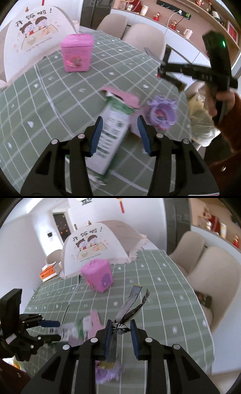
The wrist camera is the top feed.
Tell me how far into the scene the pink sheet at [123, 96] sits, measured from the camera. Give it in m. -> Approx. 0.220 m.
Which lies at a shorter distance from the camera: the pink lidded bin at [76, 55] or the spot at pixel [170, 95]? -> The pink lidded bin at [76, 55].
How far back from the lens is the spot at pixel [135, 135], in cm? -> Approx. 17.5 cm.
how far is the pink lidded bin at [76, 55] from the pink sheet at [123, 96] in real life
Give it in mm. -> Approx. 149 mm.
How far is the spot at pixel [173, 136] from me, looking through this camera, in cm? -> Approx. 19.1 cm.
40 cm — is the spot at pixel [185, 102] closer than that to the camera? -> Yes.
